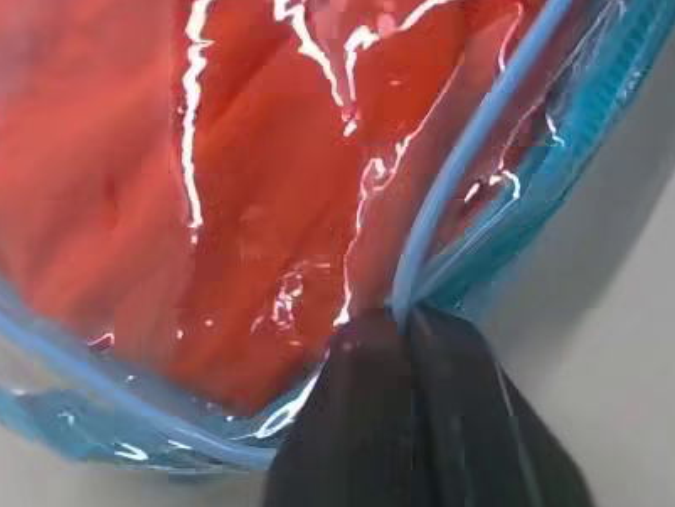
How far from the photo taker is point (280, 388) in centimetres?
10.5

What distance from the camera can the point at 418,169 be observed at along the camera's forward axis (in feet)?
0.331

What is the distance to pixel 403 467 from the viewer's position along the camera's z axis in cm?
6.0

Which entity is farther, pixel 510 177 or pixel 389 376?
pixel 510 177

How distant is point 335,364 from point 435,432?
14 millimetres

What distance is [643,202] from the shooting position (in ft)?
0.412

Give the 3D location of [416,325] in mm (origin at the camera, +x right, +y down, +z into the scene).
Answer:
(10, 9, 83)

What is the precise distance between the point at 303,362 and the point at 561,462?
47 mm

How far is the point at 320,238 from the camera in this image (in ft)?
0.348

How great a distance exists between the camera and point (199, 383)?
0.112m

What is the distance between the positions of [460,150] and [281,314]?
37 mm

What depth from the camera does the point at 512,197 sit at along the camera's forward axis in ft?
0.324

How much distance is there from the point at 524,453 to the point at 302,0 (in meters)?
0.093

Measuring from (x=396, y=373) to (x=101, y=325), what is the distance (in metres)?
0.075

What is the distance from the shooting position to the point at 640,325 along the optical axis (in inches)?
4.71

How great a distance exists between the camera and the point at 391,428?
63mm

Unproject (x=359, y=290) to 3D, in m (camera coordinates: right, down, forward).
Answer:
(0.003, 0.006, 0.098)

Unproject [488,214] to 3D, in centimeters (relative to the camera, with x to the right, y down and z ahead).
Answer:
(2.2, -0.6, 9.7)

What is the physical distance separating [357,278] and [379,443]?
40 mm

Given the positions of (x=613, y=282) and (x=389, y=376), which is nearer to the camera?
(x=389, y=376)

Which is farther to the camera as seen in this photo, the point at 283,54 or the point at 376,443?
the point at 283,54
